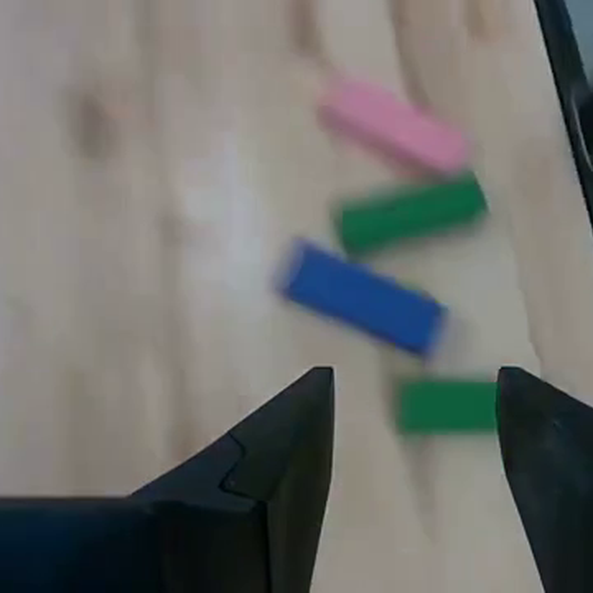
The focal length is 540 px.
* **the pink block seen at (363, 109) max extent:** 7.9 cm
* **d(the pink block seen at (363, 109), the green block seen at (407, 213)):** 5.8 cm
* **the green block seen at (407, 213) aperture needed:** 2.5 cm
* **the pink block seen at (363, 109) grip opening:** 2.7 cm
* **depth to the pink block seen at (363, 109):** 26.7 cm
